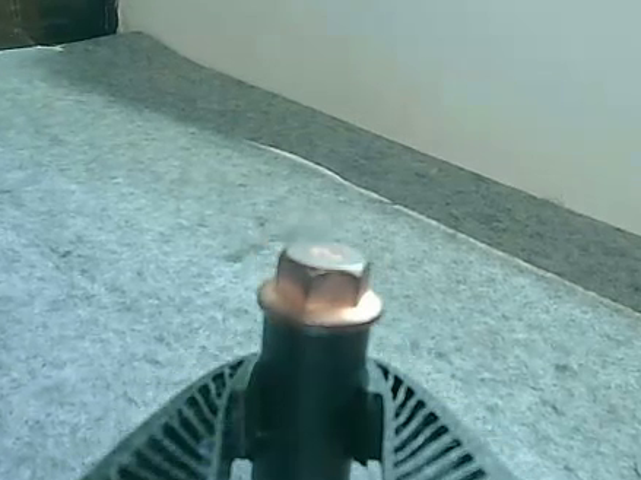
The distance between the camera and the surface at (31, 29) comes out to 0.693 metres.
For the surface at (3, 76) versus the surface at (530, 267), the deeper object is the surface at (3, 76).
In camera coordinates, the surface at (351, 312) has a depth of 0.107 metres.
